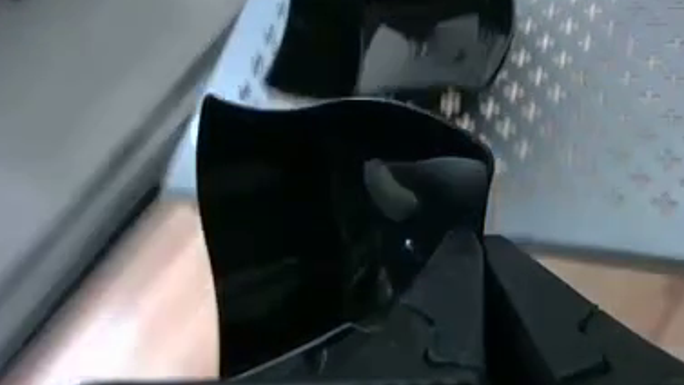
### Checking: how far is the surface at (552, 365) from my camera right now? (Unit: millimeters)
62 mm

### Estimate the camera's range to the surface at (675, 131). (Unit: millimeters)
218 mm

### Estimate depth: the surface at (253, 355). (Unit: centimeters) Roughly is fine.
16 cm

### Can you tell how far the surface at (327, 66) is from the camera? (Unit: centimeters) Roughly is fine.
30 cm

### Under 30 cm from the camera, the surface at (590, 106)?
yes

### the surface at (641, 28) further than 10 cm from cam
yes

